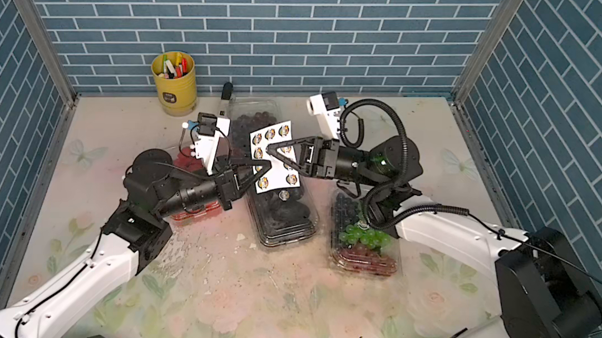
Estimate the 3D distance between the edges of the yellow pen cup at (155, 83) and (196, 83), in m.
0.11
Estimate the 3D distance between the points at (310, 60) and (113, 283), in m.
0.84
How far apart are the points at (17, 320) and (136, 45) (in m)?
0.83
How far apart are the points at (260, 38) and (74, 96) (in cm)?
60.8
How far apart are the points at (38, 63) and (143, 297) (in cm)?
68.8
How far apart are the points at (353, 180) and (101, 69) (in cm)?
84.0
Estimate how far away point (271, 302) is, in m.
0.85
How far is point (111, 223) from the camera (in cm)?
59.0
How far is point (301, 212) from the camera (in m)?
0.96
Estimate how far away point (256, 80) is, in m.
1.24
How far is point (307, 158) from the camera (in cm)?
66.9
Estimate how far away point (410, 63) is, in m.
1.20
